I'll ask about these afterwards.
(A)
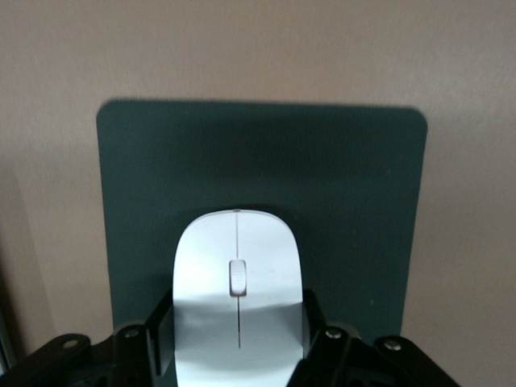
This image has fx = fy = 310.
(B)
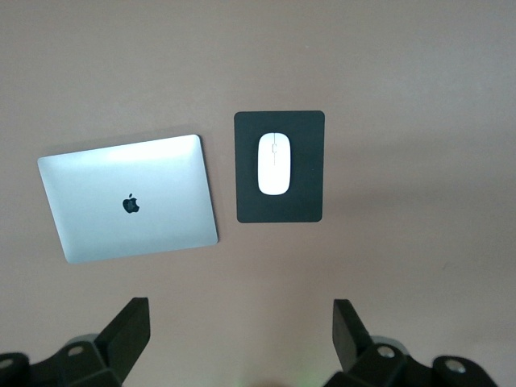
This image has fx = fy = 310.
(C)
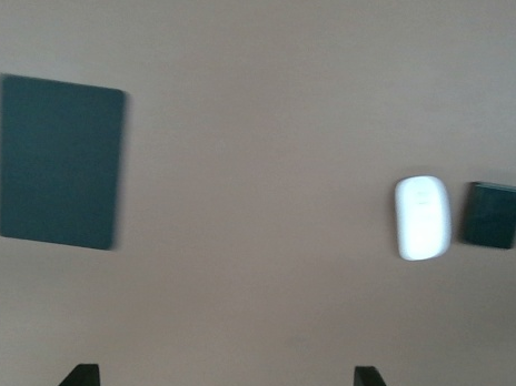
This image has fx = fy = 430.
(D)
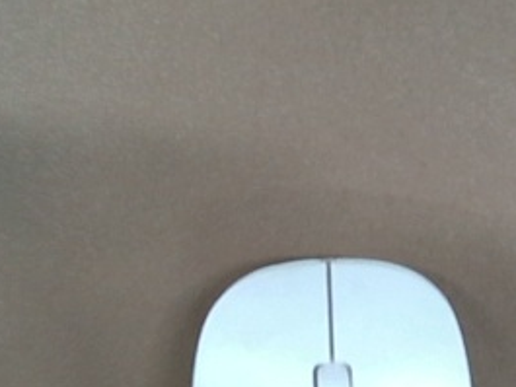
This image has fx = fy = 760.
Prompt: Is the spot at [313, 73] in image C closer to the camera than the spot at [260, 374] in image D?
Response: no

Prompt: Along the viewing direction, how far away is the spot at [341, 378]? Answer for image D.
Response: about 14.7 cm

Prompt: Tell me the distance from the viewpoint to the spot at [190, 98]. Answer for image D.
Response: about 16.1 cm

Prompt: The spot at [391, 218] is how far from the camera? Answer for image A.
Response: about 17.2 cm

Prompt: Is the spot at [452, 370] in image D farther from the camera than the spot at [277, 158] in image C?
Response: no

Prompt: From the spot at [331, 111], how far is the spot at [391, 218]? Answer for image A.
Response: about 6.8 cm

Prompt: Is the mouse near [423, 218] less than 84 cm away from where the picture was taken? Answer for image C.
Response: yes

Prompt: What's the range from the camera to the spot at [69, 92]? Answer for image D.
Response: about 16.3 cm

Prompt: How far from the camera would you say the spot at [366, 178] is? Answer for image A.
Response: about 16.6 cm

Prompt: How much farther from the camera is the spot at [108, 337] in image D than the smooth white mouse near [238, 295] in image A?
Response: 2.3 cm

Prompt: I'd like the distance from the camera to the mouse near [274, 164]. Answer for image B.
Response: about 56.7 cm

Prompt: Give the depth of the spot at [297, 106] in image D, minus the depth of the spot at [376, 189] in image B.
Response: -43.9 cm

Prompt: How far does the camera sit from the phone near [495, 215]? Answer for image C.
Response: about 57.8 cm

